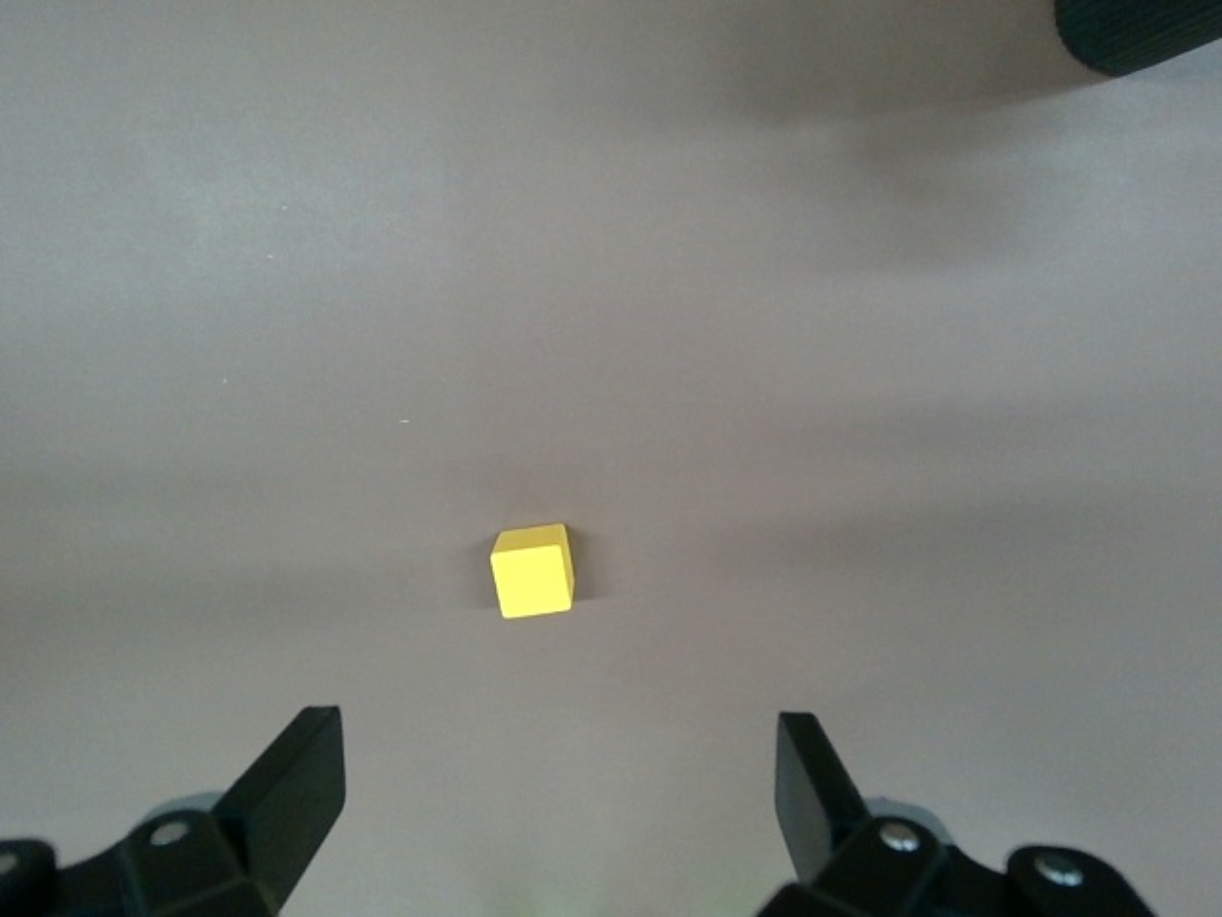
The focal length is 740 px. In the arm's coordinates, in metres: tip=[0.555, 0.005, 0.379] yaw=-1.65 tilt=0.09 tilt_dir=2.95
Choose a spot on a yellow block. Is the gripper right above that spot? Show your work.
Yellow block: at (531, 562)
Spot straight below the gripper: (601, 434)
Offset right in the picture: about -0.047 m
Offset up in the picture: about -0.077 m
Picture right, in the arm's axes = (cos(yaw), sin(yaw)) = (cos(-1.65), sin(-1.65)) = (-0.079, -0.997)
Picture up, in the arm's axes = (-sin(yaw), cos(yaw)) = (0.997, -0.079)
Move = offset right * picture right + offset up * picture up = -0.047 * (-0.079, -0.997) + (-0.077) * (0.997, -0.079) = (-0.073, 0.053) m
Target = tip + move = (0.555, 0.005) + (-0.073, 0.053) = (0.482, 0.058) m
Distance to move = sqrt((-0.073)^2 + 0.053^2) = 0.090 m
Lined up (within 0.02 m)? 0.090 >= 0.02, so no
